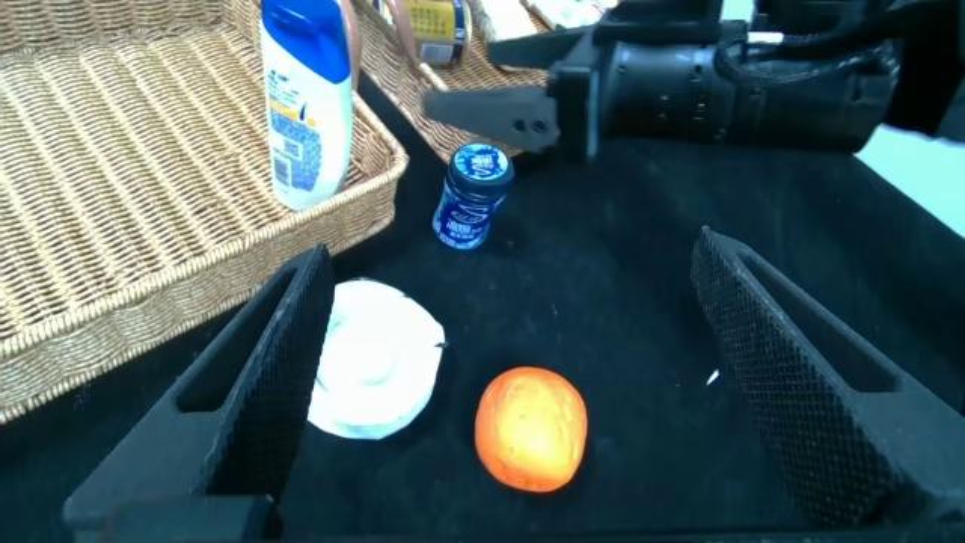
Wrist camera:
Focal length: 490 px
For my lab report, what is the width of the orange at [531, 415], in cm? 6.7 centimeters.
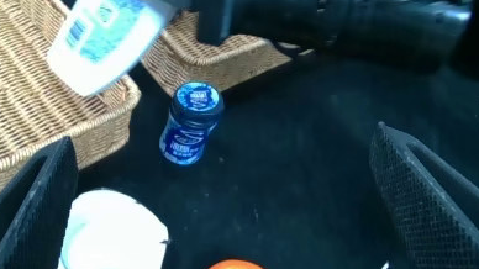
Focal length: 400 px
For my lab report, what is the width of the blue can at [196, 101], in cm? 4.3 centimeters.
